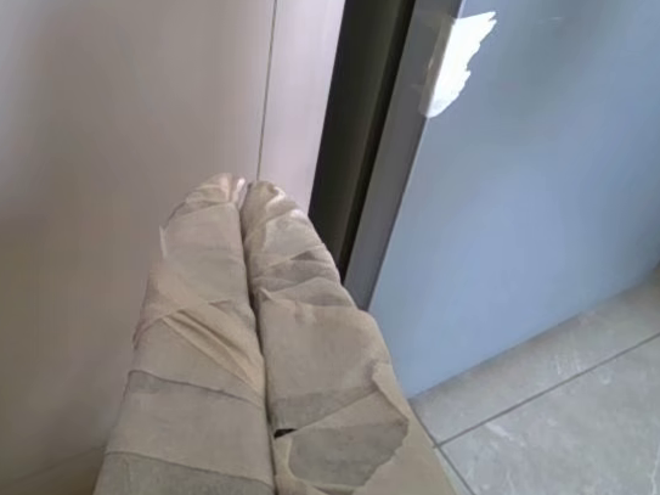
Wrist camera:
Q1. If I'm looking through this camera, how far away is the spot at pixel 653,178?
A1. That's 1064 millimetres.

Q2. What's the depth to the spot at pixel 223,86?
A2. It's about 650 millimetres away.

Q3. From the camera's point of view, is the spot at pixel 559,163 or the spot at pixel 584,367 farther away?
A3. Farther: the spot at pixel 584,367

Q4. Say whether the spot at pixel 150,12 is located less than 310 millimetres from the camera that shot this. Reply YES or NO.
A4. NO.

